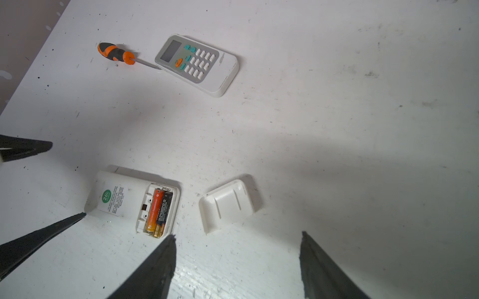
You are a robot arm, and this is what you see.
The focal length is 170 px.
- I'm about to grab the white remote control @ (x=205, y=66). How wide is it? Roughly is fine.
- approx. 6 centimetres
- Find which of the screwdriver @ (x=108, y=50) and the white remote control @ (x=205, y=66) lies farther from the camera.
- the screwdriver
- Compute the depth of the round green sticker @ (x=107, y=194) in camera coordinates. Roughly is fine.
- approx. 21 centimetres
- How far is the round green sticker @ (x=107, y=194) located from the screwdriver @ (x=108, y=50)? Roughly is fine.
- approx. 24 centimetres
